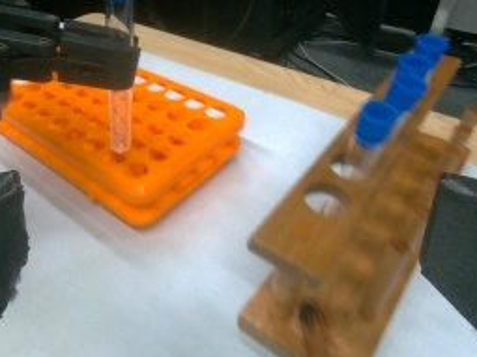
Question: Suppose you trimmed away the right half of the picture. Would most of the orange rack seen at column 139, row 180 remain?
(A) no
(B) yes
Answer: B

Question: Could the gripper sweep through the whole left half of the photo and hit the part of the brown wooden tube rack seen at column 345, row 307?
(A) no
(B) yes
Answer: A

